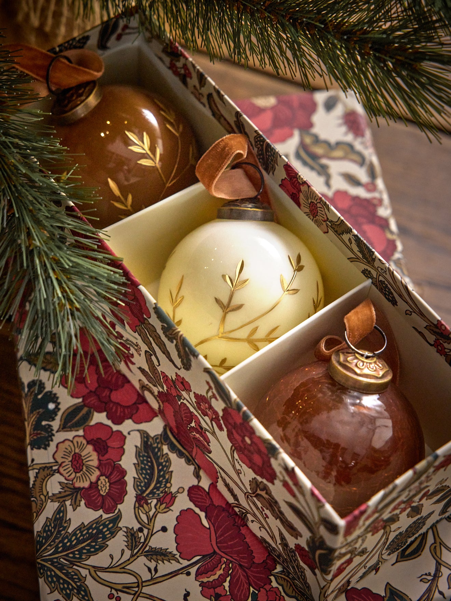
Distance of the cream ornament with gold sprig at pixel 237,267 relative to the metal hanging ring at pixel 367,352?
about 7.3 cm
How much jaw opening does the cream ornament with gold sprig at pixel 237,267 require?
about 7.5 cm
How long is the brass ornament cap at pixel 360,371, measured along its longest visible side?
about 2.8 cm
